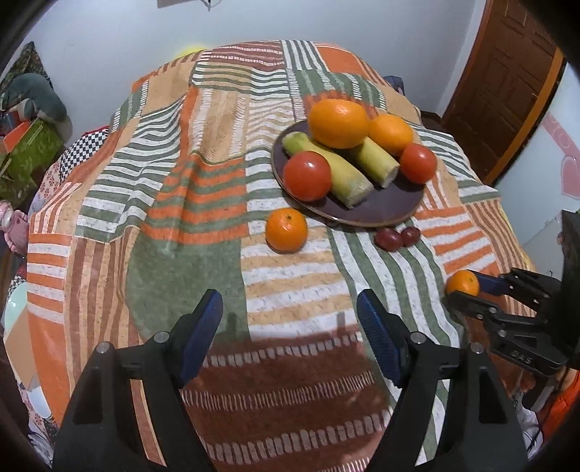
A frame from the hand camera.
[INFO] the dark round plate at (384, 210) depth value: 22.2 centimeters
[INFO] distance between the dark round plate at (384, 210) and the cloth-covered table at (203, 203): 19.6 centimeters
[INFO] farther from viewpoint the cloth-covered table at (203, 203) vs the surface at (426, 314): the cloth-covered table at (203, 203)
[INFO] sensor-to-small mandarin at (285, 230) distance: 18.1 centimeters
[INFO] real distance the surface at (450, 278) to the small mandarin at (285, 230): 16.6 centimeters
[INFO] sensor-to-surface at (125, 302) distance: 13.4 centimeters
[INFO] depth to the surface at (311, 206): 21.6 centimeters
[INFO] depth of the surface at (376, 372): 13.5 centimeters
